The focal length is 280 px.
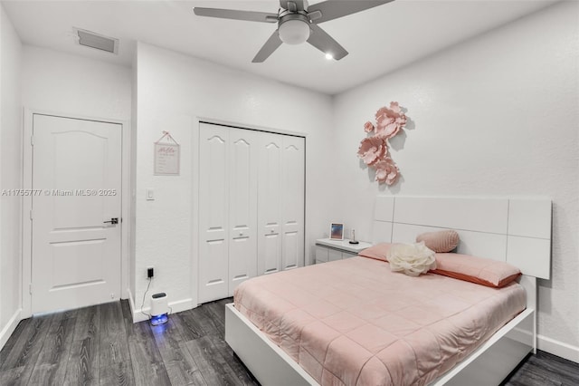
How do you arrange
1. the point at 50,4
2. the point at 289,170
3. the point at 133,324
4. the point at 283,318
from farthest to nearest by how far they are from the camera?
the point at 289,170 → the point at 133,324 → the point at 50,4 → the point at 283,318

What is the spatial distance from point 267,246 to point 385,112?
225 cm

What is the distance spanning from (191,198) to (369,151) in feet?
7.45

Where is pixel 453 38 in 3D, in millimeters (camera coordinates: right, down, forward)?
(1599, -1502, 2734)

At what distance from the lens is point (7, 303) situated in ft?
7.90

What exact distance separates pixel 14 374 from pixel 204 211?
1.88 meters

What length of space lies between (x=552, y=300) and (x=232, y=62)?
3.76 m

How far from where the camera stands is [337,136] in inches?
166

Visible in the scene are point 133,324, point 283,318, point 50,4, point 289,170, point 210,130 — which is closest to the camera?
point 283,318

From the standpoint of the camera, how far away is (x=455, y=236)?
2.63m

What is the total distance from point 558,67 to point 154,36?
3.51 m

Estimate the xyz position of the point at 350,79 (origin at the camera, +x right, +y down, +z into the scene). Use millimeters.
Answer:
(805, -1496, 3701)

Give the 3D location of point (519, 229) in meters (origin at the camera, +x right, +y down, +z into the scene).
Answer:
(1.93, 0.31, 2.35)

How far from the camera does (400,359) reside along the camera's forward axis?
4.12 feet

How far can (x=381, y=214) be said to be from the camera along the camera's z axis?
3500 millimetres

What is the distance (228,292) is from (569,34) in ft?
13.0

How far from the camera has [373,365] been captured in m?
1.20

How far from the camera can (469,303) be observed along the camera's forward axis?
6.07 ft

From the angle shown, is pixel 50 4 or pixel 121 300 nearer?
pixel 50 4

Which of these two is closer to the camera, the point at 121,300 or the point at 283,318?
the point at 283,318

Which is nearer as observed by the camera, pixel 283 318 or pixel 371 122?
pixel 283 318

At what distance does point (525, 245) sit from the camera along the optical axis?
7.59 ft

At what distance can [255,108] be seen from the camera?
11.7 ft
